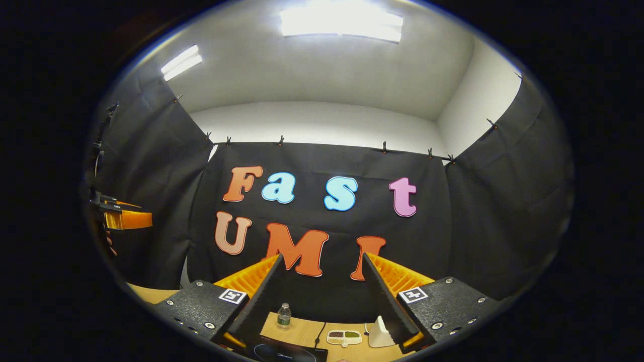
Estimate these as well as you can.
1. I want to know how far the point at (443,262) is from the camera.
0.631 m
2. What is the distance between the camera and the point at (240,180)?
0.968 m
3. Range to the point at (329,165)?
0.988 m
